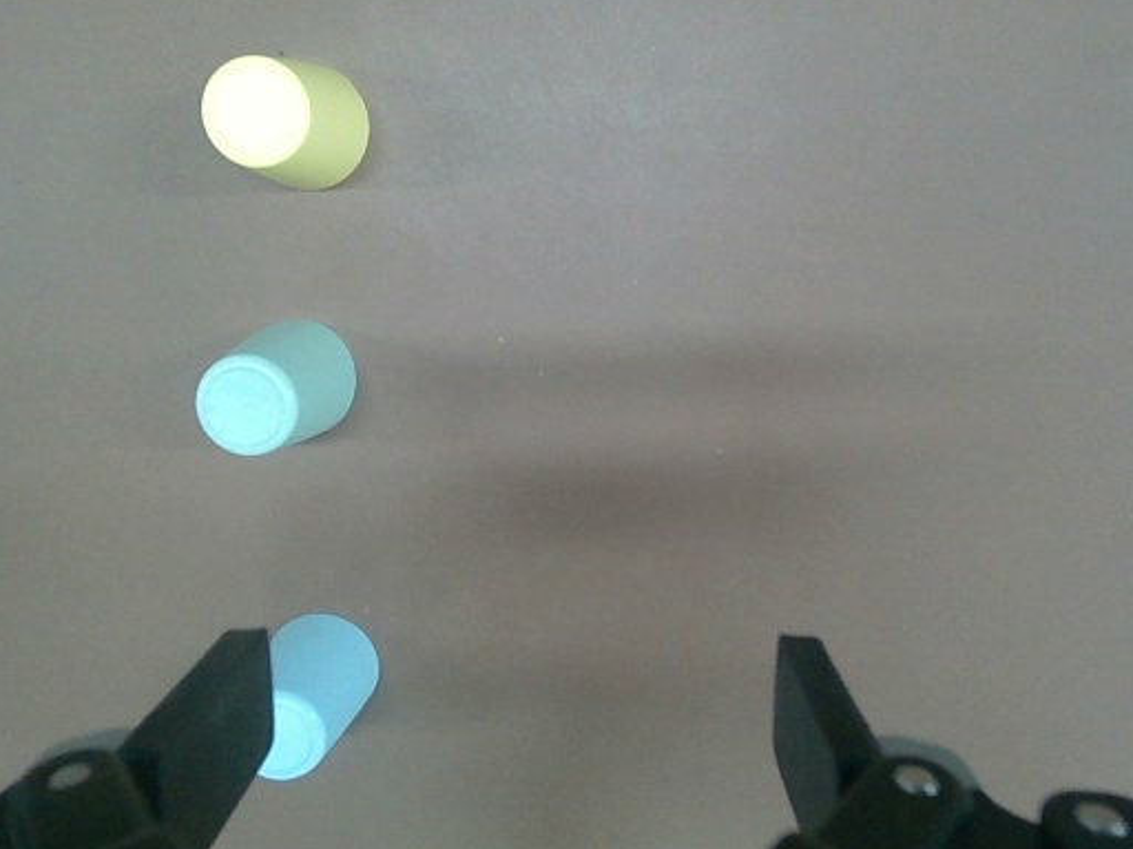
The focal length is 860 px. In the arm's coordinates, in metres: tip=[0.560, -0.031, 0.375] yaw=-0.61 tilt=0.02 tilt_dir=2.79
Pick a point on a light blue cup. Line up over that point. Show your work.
Light blue cup: pixel (319, 686)
Where the gripper would land: (579, 365)
Gap right in the image ≈ -0.157 m
Gap up in the image ≈ -0.184 m
Image right, in the arm's axes = (cos(yaw), sin(yaw)) = (cos(-0.61), sin(-0.61)) = (0.820, -0.573)
Image up, in the arm's axes = (-sin(yaw), cos(yaw)) = (0.573, 0.820)
Move = gap right × image right + gap up × image up = -0.157 × (0.820, -0.573) + (-0.184) × (0.573, 0.820) = (-0.234, -0.061) m
Goal = tip + move = (0.560, -0.031) + (-0.234, -0.061) = (0.326, -0.092) m
Length of the move = √((-0.234)² + (-0.061)²) = 0.242 m
Lined up before moving (within 0.02 m)? 0.242 ≥ 0.02, so no
